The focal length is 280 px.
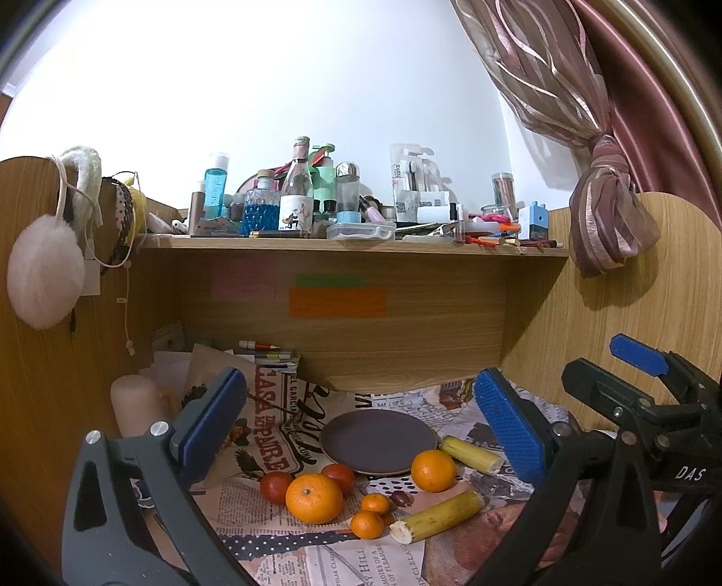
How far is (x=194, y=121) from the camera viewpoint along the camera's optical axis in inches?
19.95

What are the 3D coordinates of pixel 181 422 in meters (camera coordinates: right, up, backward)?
(-0.056, -0.041, -0.066)

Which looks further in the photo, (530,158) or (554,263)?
(530,158)

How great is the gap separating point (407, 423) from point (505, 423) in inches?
17.42

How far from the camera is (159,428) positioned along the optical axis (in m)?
0.060

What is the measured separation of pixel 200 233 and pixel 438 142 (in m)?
0.570

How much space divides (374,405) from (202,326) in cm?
42.4

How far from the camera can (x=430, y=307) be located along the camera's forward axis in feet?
2.017

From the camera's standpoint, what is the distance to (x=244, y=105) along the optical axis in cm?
52.4

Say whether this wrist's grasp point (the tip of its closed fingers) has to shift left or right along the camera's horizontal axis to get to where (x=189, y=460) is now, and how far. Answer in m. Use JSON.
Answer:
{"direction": "left", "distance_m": 0.048}

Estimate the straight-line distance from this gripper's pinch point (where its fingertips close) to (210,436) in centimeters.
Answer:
7.8

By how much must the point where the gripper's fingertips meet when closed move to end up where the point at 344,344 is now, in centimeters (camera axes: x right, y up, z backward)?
(-3.7, -8.3, -46.4)

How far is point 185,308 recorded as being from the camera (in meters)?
0.532

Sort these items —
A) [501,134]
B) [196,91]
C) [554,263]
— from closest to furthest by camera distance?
[554,263] < [196,91] < [501,134]

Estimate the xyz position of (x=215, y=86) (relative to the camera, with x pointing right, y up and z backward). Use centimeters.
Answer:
(-38.0, 53.2, -50.3)

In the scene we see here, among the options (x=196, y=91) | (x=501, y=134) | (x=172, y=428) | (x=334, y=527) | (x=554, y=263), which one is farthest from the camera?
(x=501, y=134)

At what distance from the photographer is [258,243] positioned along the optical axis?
1.141 feet

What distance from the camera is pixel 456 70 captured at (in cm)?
58.8

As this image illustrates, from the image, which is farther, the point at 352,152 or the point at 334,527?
the point at 352,152

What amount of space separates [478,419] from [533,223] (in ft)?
1.350

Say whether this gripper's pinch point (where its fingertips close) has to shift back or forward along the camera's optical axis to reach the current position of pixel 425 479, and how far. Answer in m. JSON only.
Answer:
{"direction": "forward", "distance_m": 0.161}

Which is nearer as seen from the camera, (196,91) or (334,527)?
(334,527)

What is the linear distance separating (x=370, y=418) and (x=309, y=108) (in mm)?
695

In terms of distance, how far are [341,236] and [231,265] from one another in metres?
0.319

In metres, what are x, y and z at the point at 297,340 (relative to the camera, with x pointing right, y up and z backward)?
(-0.137, -0.107, -0.579)

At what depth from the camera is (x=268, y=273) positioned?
55.9 cm

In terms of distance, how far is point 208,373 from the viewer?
409 millimetres
